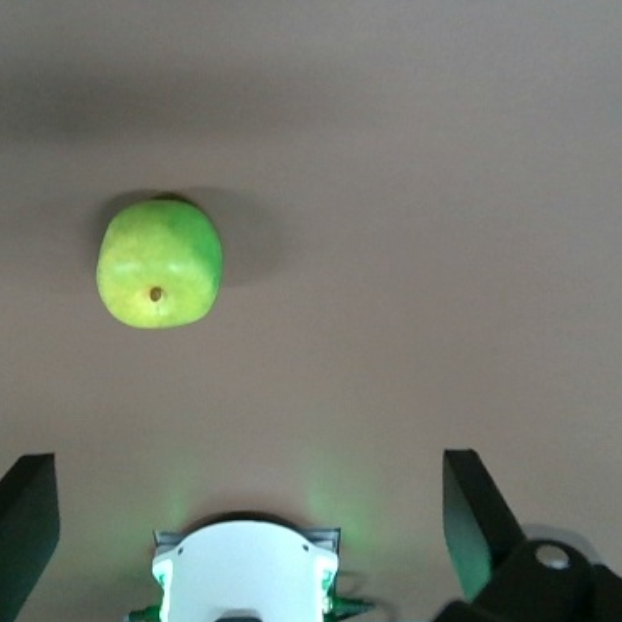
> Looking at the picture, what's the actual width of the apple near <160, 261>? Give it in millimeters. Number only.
75
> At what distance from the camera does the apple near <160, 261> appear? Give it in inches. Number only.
15
